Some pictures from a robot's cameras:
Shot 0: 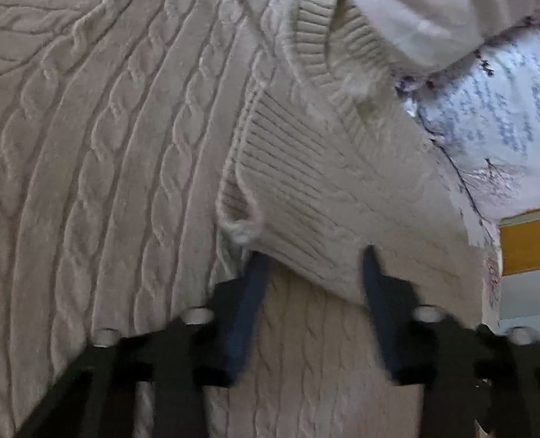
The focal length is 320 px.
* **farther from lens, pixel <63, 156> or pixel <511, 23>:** pixel <511, 23>
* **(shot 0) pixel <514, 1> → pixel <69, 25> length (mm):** 299
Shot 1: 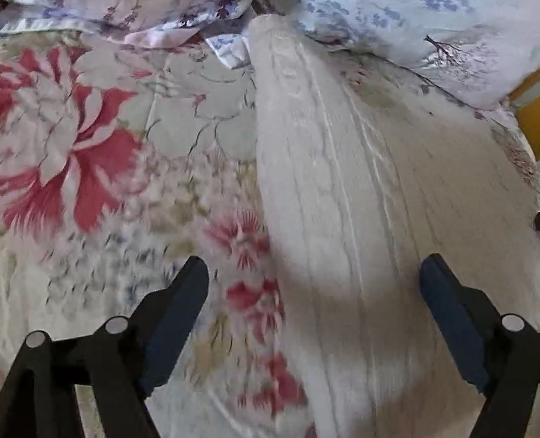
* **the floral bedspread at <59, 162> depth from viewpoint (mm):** 124
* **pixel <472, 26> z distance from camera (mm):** 214
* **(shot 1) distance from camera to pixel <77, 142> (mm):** 131
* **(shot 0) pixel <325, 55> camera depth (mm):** 179
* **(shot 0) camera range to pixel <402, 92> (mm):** 257
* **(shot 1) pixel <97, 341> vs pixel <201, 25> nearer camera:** pixel <97, 341>
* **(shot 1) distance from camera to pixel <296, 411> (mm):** 128
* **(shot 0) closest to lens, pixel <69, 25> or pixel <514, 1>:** pixel <69, 25>
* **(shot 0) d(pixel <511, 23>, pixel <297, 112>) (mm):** 235
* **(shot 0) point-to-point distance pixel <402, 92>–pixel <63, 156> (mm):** 274
